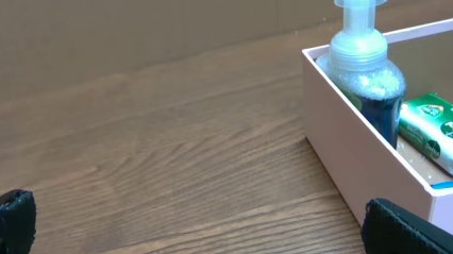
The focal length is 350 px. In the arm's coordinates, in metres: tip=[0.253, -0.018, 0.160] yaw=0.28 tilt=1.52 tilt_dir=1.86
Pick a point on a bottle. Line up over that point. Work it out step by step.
Bottle: at (365, 75)
Going straight down, the gripper lands: below the image
Offset right in the image ≈ 0.118 m
Offset up in the image ≈ 0.165 m
Image right, in the arm's axes = (cos(yaw), sin(yaw)) = (cos(0.28), sin(0.28)) = (0.961, 0.276)
Image up, in the arm's axes = (-sin(yaw), cos(yaw)) = (-0.276, 0.961)
Move = offset right × image right + offset up × image up = 0.118 × (0.961, 0.276) + 0.165 × (-0.276, 0.961) = (0.068, 0.191) m
New position = tip + move = (0.253, -0.018) + (0.068, 0.191) = (0.321, 0.173) m
Distance to move = √(0.068² + 0.191²) = 0.203 m
Lined up to begin with (within 0.02 m)? 0.203 ≥ 0.02, so no
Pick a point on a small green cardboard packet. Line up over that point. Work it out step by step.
Small green cardboard packet: at (450, 134)
Going straight down, the gripper lands: below the image
Offset right in the image ≈ 0.197 m
Offset up in the image ≈ 0.172 m
Image right, in the arm's axes = (cos(yaw), sin(yaw)) = (cos(0.28), sin(0.28)) = (0.961, 0.276)
Image up, in the arm's axes = (-sin(yaw), cos(yaw)) = (-0.276, 0.961)
Move = offset right × image right + offset up × image up = 0.197 × (0.961, 0.276) + 0.172 × (-0.276, 0.961) = (0.142, 0.220) m
New position = tip + move = (0.253, -0.018) + (0.142, 0.220) = (0.395, 0.202) m
Distance to move = √(0.142² + 0.220²) = 0.262 m
Lined up to begin with (within 0.02 m)? 0.262 ≥ 0.02, so no
